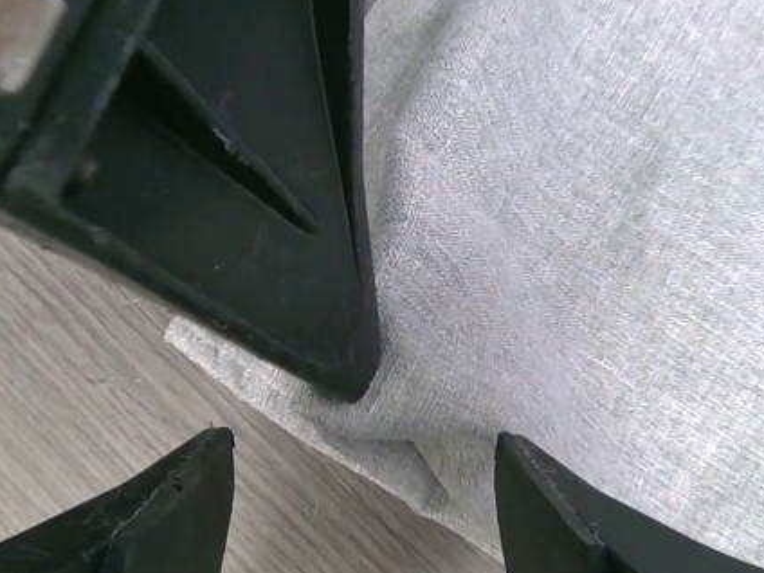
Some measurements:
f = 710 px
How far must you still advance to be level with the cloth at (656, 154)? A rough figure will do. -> 109 mm in the pointing direction.
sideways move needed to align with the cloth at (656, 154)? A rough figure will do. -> Approximately 90 mm right.
